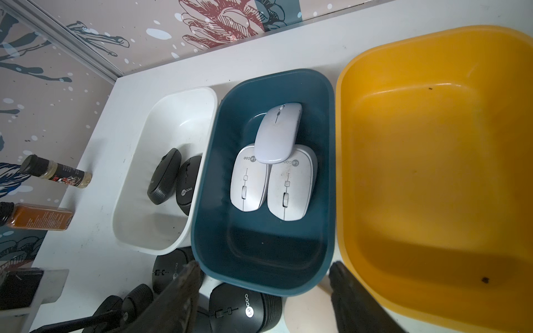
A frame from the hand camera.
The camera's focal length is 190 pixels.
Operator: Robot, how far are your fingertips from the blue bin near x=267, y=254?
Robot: about 0.161 metres
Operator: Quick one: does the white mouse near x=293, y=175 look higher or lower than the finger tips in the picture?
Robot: higher
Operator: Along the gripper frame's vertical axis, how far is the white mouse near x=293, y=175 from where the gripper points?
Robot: down by 0.029 metres
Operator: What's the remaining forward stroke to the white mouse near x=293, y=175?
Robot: about 0.145 metres
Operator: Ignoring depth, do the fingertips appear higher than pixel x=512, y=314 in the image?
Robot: yes
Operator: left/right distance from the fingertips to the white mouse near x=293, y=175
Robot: right by 0.034 metres
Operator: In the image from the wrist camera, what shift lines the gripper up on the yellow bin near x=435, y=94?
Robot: right by 0.212 metres, up by 0.057 metres
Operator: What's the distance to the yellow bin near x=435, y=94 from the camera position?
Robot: about 0.233 metres
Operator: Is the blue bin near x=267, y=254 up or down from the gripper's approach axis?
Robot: down
